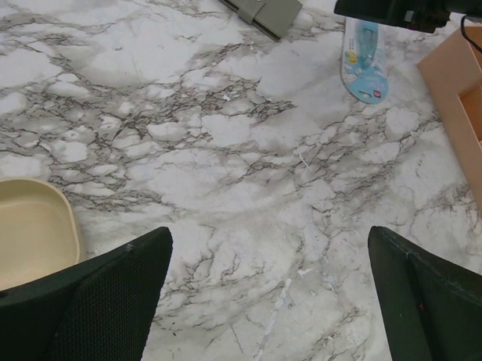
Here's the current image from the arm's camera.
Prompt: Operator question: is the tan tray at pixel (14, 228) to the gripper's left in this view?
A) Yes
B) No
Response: A

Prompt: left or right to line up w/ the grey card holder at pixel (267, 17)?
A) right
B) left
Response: B

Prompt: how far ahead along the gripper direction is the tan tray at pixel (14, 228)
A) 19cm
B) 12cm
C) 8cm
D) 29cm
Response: C

